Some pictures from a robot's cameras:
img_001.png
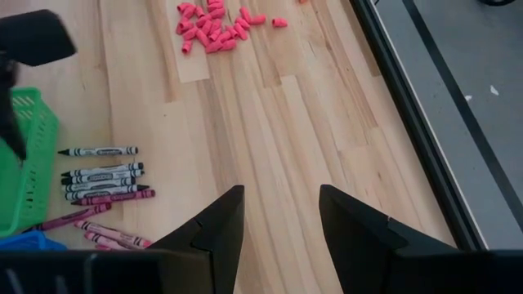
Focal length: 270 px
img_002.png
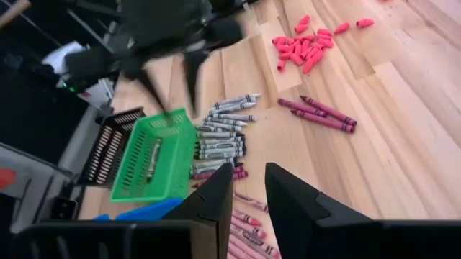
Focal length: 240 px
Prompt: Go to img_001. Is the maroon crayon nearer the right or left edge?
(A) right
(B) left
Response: (B)

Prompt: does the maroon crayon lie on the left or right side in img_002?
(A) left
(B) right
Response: (B)

